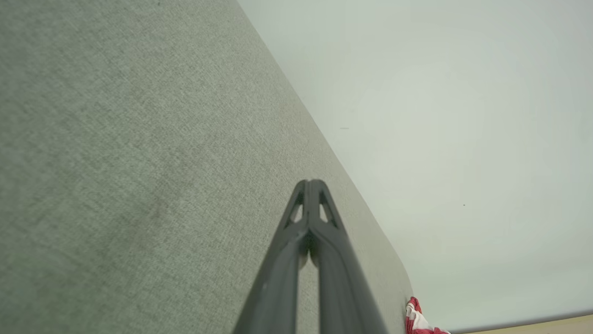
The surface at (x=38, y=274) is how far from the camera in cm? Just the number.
9.1
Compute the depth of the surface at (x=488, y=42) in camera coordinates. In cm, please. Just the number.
45.3
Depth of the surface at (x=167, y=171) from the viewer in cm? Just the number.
14.5
